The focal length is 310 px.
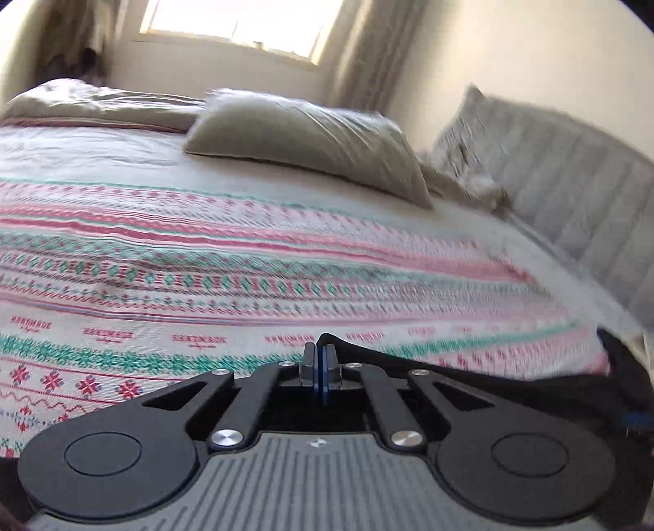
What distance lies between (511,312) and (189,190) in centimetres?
52.7

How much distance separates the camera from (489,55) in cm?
127.0

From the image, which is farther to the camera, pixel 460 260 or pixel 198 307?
pixel 460 260

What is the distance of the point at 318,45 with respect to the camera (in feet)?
5.86

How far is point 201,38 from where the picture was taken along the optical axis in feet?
4.77

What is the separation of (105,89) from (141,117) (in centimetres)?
52.3

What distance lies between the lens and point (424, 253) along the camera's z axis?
0.48 meters

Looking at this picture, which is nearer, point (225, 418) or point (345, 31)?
point (225, 418)

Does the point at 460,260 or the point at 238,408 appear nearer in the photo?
the point at 238,408

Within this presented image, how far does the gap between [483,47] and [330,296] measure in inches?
81.69

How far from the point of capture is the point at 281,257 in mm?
320

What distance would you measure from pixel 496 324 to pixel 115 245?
464 mm

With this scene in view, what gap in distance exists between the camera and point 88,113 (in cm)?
56.4

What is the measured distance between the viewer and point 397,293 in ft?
1.11

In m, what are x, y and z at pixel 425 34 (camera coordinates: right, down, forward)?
(0.840, -1.975, 1.734)

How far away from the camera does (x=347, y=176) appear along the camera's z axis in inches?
27.37

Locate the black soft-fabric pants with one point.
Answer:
(572,398)

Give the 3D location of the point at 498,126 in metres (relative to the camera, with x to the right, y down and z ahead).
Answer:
(0.911, -0.793, 1.222)
